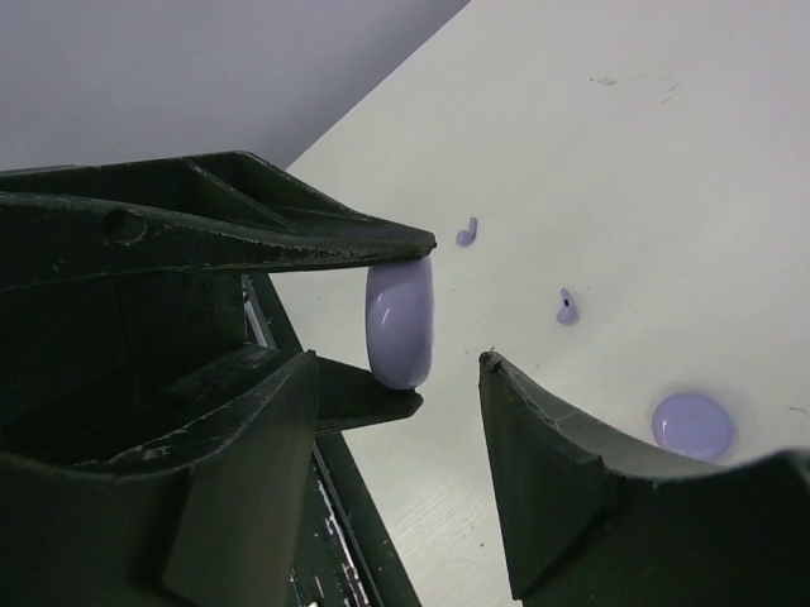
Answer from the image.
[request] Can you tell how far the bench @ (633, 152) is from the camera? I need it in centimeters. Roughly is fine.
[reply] I'd say 46 cm.
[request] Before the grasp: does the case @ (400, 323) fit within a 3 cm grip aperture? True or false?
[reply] True
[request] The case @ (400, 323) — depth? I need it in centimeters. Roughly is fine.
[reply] The camera is 14 cm from the case @ (400, 323).
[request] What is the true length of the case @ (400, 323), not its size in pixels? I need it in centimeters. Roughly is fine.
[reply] Estimated 4 cm.
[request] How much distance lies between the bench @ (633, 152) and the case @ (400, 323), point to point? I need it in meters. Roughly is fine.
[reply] That's roughly 0.41 m.
